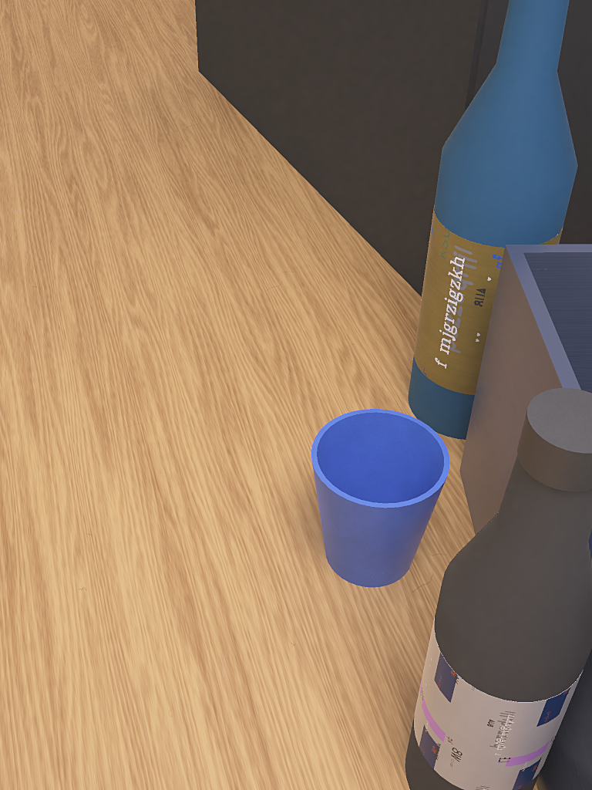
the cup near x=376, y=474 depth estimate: 53.3 centimeters
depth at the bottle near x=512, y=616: 31.9 centimeters
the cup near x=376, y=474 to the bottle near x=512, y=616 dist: 21.8 centimeters
